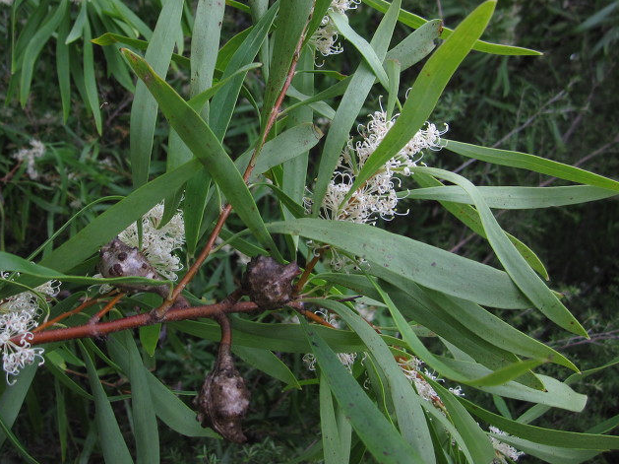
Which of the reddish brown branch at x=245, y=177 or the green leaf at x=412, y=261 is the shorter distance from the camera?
The green leaf
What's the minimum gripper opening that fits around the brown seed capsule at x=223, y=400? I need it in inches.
0.6 inches
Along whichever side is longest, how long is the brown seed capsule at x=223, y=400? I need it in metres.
0.027 metres
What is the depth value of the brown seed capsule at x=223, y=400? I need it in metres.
0.234 metres
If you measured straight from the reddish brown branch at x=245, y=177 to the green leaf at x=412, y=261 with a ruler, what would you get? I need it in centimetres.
6.3 centimetres
